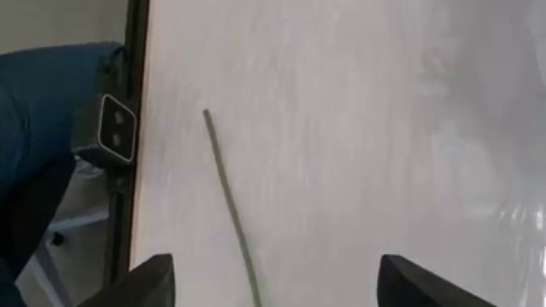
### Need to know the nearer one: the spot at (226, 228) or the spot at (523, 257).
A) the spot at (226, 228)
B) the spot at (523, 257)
B

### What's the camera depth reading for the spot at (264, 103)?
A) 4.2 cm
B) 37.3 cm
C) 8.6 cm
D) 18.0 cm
B

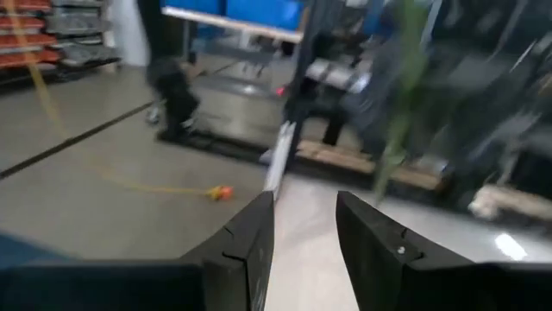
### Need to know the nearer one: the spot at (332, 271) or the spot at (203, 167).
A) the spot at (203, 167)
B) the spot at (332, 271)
B

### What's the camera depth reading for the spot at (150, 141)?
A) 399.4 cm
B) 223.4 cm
B

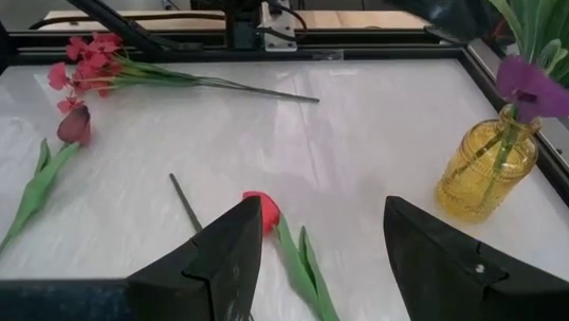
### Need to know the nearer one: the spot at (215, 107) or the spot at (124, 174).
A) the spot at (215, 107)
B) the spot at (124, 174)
B

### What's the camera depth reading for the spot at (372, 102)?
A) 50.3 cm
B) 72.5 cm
A

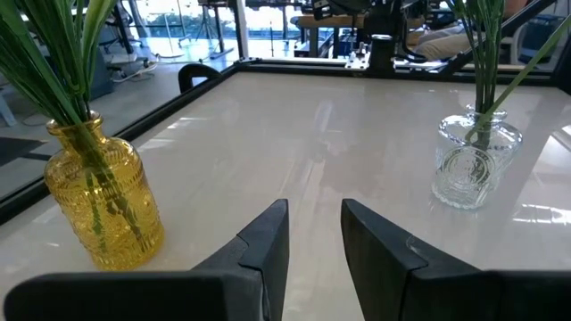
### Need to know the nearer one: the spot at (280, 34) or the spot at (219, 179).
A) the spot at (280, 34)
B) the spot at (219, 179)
B

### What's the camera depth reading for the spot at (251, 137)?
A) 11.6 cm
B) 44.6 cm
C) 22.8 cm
B

